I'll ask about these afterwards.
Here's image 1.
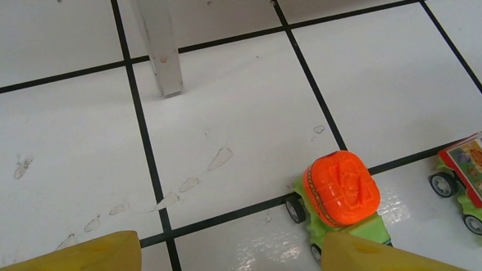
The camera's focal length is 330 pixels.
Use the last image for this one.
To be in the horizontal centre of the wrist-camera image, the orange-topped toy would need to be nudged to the left.
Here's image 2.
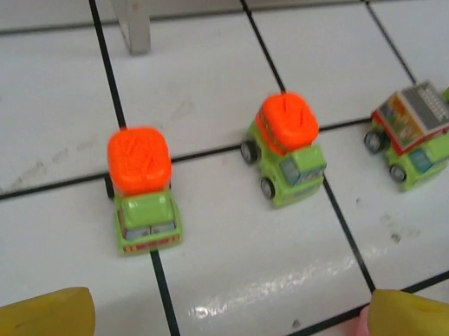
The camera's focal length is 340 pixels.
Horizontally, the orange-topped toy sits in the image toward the left.
